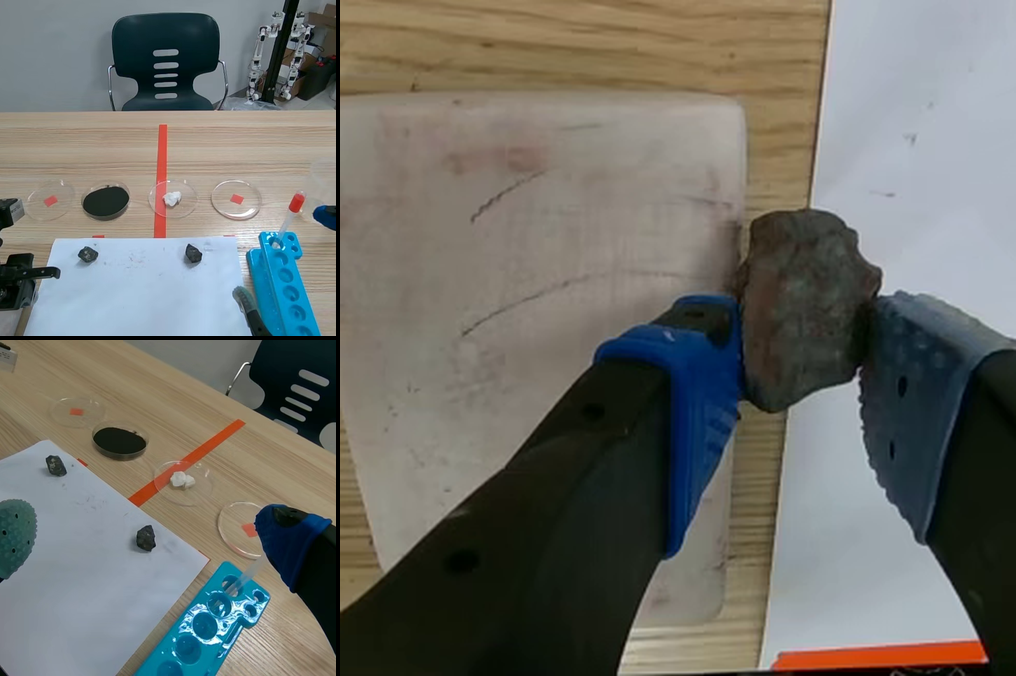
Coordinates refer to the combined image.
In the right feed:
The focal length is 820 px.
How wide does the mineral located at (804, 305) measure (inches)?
0.8 inches, roughly.

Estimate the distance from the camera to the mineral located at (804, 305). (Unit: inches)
Somewhere near 5.0 inches.

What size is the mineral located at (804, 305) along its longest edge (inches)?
It's 1.2 inches long.

